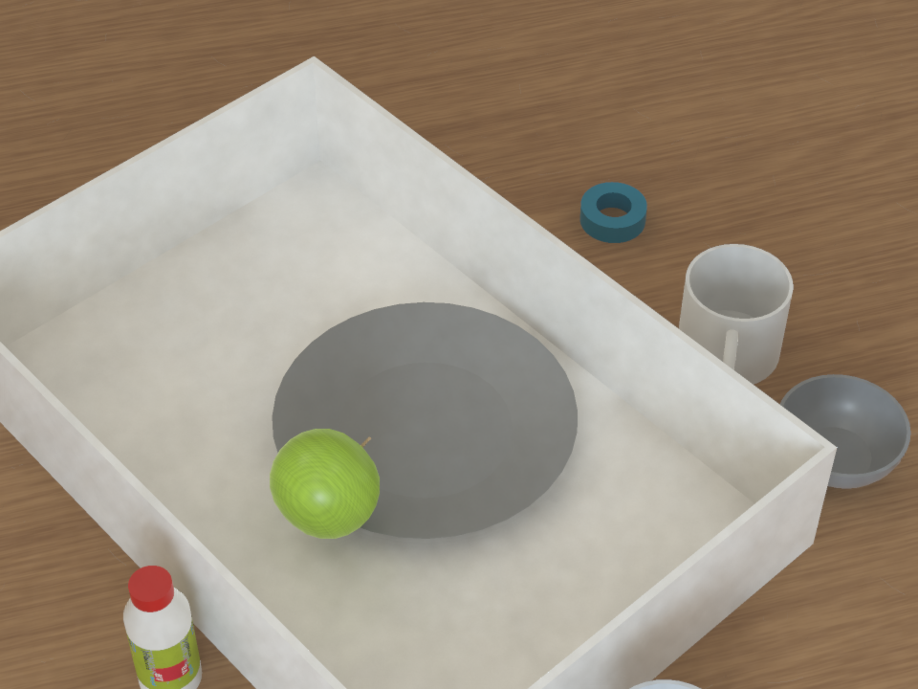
(1) Measure how far the plate at (437, 412) and the mug at (738, 296) are from each other. Reply in plain English.
Solution: Just about 0.28 metres.
(2) What is the Euclidean distance between the surface at (288, 201) and the bowl at (853, 426)? Reply in plain English.
Solution: It comes to 0.55 metres.
(3) Distance of the surface at (288, 201) from the lens? Reply in plain English.
Solution: The camera is 1.67 metres from the surface at (288, 201).
(4) Need depth of the surface at (750, 331) from the camera. Reply in plain English.
Solution: The camera is 1.48 metres from the surface at (750, 331).
(5) Give me the range from the camera to the bowl at (853, 426). Reply in plain English.
Solution: 1.49 metres or so.
